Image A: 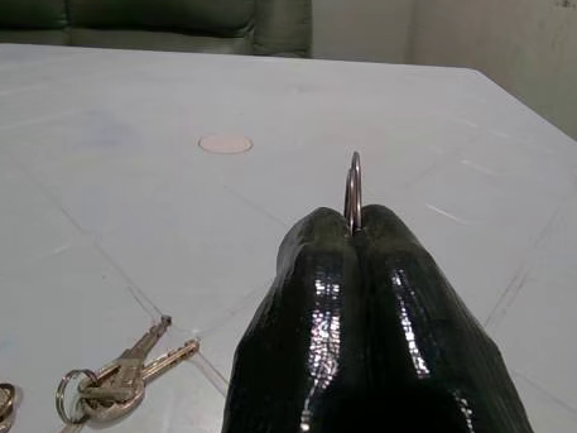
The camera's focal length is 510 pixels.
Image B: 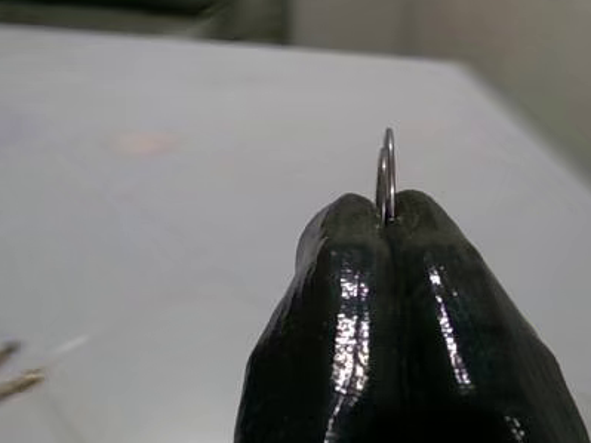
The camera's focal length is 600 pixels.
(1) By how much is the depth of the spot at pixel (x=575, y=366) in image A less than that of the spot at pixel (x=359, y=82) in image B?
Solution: 0.541 m.
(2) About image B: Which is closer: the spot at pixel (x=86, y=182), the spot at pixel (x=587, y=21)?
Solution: The spot at pixel (x=86, y=182).
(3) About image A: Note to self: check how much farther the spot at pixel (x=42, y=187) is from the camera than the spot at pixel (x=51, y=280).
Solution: 0.097 m.
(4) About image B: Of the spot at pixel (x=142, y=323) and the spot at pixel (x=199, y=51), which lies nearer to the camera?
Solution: The spot at pixel (x=142, y=323).
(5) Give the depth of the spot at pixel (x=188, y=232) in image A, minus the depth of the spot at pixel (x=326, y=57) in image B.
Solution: -0.520 m.
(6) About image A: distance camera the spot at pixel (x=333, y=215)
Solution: 0.093 m.
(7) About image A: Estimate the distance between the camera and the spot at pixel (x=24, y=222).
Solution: 0.333 m.
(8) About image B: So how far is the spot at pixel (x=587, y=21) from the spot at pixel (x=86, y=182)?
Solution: 0.685 m.
